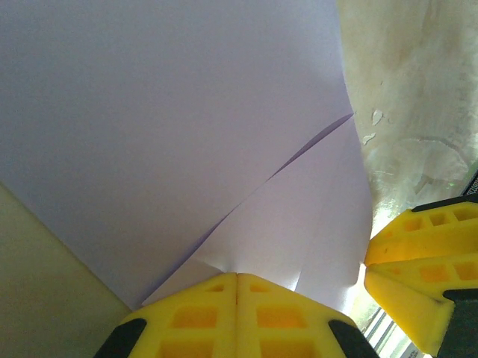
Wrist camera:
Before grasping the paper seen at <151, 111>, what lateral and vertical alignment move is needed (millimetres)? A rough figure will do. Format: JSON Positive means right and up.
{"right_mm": -18, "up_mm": 58}
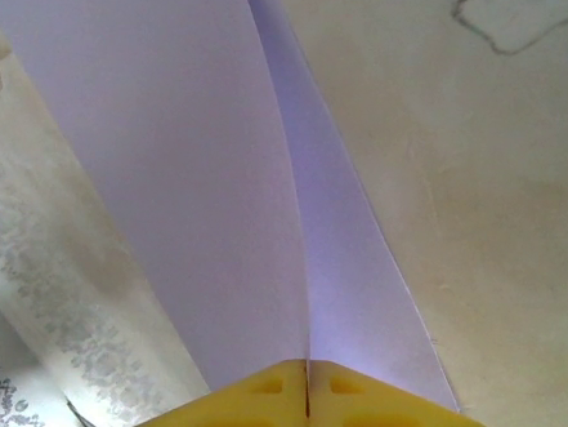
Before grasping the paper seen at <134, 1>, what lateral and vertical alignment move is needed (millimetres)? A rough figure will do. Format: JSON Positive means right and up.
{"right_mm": -30, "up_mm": 64}
